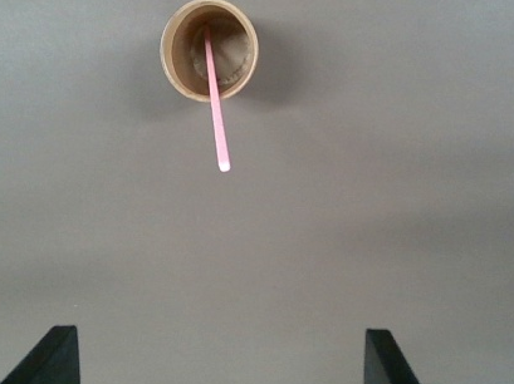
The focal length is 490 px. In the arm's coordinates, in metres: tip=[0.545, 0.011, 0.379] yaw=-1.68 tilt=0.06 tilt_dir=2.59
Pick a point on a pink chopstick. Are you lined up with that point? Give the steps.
Pink chopstick: at (223, 154)
Going straight down, the gripper lands at: (254, 157)
Gap right in the picture: about -0.017 m
Gap up in the picture: about 0.033 m
Picture right, in the arm's axes = (cos(yaw), sin(yaw)) = (cos(-1.68), sin(-1.68)) = (-0.109, -0.994)
Picture up, in the arm's axes = (-sin(yaw), cos(yaw)) = (0.994, -0.109)
Move = gap right * picture right + gap up * picture up = -0.017 * (-0.109, -0.994) + 0.033 * (0.994, -0.109) = (0.035, 0.013) m
New position = tip + move = (0.545, 0.011) + (0.035, 0.013) = (0.580, 0.024) m
Distance to move = sqrt(0.035^2 + 0.013^2) = 0.037 m
Lined up (within 0.02 m)? 0.037 >= 0.02, so no
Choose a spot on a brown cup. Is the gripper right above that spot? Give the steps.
Brown cup: at (234, 40)
Going straight down, the gripper lands at: (254, 157)
Gap right in the picture: about -0.019 m
Gap up in the picture: about 0.126 m
Picture right, in the arm's axes = (cos(yaw), sin(yaw)) = (cos(-1.68), sin(-1.68)) = (-0.109, -0.994)
Picture up, in the arm's axes = (-sin(yaw), cos(yaw)) = (0.994, -0.109)
Move = gap right * picture right + gap up * picture up = -0.019 * (-0.109, -0.994) + 0.126 * (0.994, -0.109) = (0.127, 0.005) m
New position = tip + move = (0.545, 0.011) + (0.127, 0.005) = (0.672, 0.016) m
Distance to move = sqrt(0.127^2 + 0.005^2) = 0.127 m
Lined up (within 0.02 m)? 0.127 >= 0.02, so no
